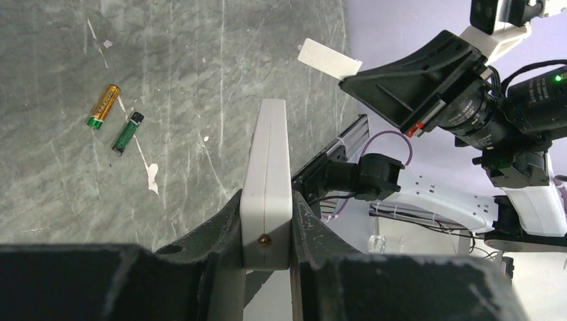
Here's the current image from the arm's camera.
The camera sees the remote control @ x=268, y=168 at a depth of 0.13 m.
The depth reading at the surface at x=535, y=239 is 0.48 m.
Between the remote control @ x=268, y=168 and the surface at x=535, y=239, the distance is 0.57 m.
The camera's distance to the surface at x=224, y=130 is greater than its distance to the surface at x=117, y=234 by 0.11 m.
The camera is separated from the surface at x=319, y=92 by 0.59 m.
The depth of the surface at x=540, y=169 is 0.34 m.
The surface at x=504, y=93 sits 0.31 m from the camera.
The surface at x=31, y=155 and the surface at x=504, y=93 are 0.45 m apart.
